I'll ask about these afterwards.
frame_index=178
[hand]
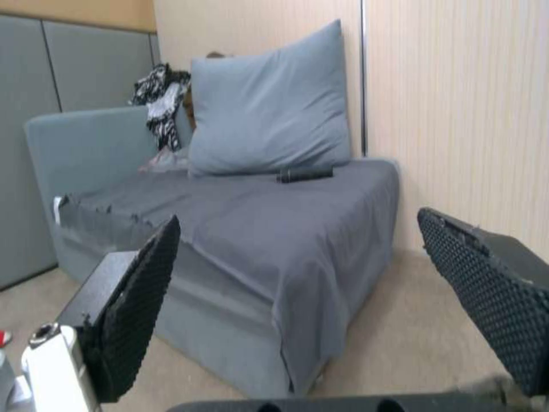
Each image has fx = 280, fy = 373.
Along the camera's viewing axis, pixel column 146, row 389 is 0.680 m out.
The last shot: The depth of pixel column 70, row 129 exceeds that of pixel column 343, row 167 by 0.233 m.
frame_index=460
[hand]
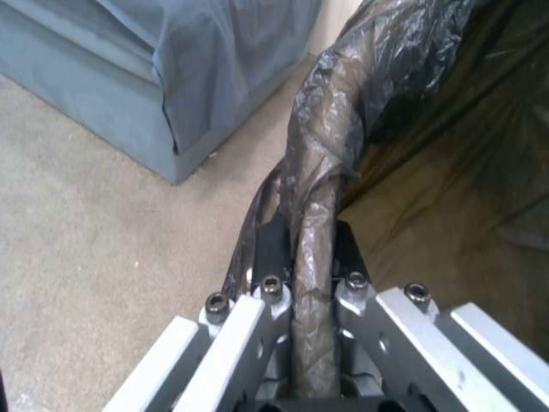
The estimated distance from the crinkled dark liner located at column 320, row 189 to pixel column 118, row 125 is 0.591 m.
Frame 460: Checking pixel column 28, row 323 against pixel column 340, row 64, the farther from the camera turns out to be pixel column 28, row 323.
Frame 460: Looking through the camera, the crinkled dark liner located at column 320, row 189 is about 0.110 m away.
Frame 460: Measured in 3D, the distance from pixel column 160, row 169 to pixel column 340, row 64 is 0.538 m.
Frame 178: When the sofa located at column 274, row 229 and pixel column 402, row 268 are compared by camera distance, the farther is pixel column 402, row 268.
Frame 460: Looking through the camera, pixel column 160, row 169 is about 0.586 m away.
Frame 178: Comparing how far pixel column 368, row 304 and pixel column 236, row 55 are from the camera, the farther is pixel column 236, row 55.
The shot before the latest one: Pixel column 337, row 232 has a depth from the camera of 0.585 m.
